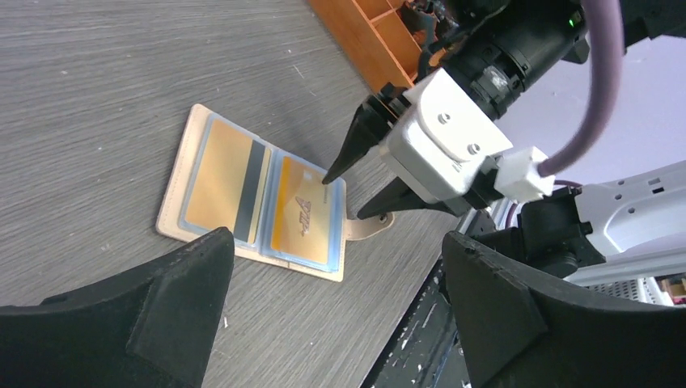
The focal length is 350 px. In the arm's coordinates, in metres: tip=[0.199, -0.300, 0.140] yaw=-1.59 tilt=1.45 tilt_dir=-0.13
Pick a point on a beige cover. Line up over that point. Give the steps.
Beige cover: at (361, 229)
Where the gripper would land: (214, 296)
Error right in the image ≈ 0.121 m
Error up in the image ≈ 0.080 m
Image right, in the arm's axes = (cos(yaw), sin(yaw)) = (cos(-1.59), sin(-1.59)) = (-0.019, -1.000)
Image up, in the arm's axes = (-sin(yaw), cos(yaw)) = (1.000, -0.019)
Move = error right * image right + error up * image up = 0.121 * (-0.019, -1.000) + 0.080 * (1.000, -0.019) = (0.078, -0.123) m
Target = tip + move = (0.199, -0.300) + (0.078, -0.123) = (0.277, -0.423) m
Length of the move = sqrt(0.078^2 + (-0.123)^2) = 0.146 m
Already lined up (within 0.02 m)? 0.146 >= 0.02, so no
